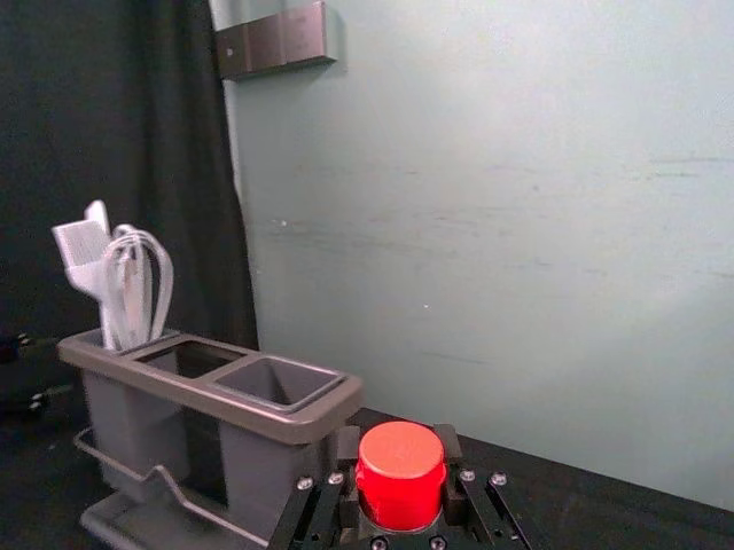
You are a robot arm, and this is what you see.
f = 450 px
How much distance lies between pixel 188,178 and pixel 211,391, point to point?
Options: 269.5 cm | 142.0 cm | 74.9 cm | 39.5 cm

74.9 cm

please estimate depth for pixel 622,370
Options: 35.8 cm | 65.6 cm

65.6 cm

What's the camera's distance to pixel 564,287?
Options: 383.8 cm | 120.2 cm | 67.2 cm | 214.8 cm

67.2 cm

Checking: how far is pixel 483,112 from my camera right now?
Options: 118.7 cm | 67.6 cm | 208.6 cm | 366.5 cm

67.6 cm

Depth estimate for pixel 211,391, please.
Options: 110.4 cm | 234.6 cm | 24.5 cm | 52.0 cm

24.5 cm

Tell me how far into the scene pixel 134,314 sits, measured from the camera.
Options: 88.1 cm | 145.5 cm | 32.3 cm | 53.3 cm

32.3 cm

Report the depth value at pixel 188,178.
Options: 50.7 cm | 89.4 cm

89.4 cm

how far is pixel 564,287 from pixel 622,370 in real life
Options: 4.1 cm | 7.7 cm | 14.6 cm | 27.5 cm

14.6 cm

